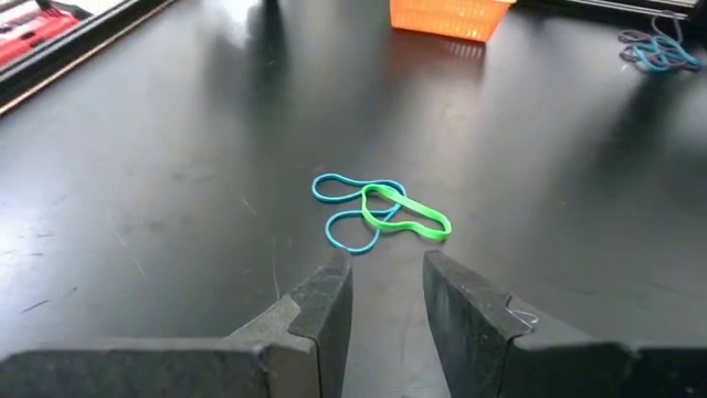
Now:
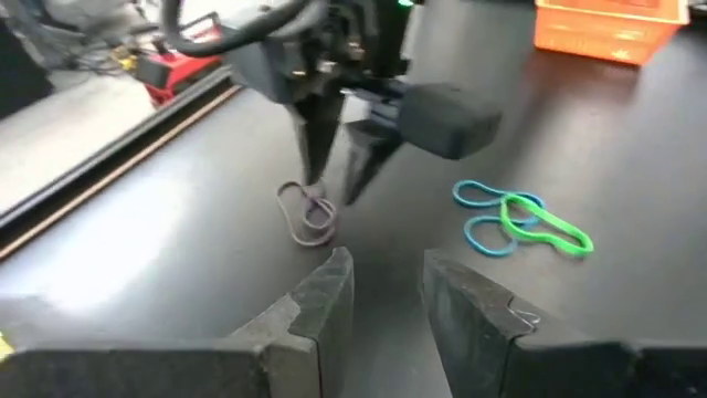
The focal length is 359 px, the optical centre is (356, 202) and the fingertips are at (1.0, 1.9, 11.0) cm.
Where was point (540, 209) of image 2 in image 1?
[401, 196]
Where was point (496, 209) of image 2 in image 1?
[357, 201]
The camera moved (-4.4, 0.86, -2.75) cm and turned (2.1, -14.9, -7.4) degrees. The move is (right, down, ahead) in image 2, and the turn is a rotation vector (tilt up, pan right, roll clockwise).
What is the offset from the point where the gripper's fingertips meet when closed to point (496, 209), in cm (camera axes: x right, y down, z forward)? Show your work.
Match in image 1: (357, 201)
Lens distortion: small
With the camera's turn undone = (357, 201) rotated by (-2.1, 14.9, 7.4) degrees = (452, 221)
Parallax in x = 452 - 496 = -44 px
Pixels from centre = 452 - 356 = 96 px
Depth = (focal length * move right - pixels from centre * move ahead) / parallax = (359 * (-4.4) - 96 * (-2.75)) / (-44) = (-1579.6 - (-264)) / (-44) = -1315.6 / (-44) = 29.9 cm
Right of the camera = (x - centre x) * depth / focal length = (496 - 356) * 29.9 / 359 = 11.7 cm
Down from the camera = (y - centre y) * depth / focal length = (209 - 202) * 29.9 / 359 = 0.6 cm
Offset = (right, down, depth) - fingertips = (11.7, 0.6, 29.9) - (1.0, 1.9, 11.0) = (10.7, -1.3, 18.9) cm
If I closed now, would that point be between the fingertips? no
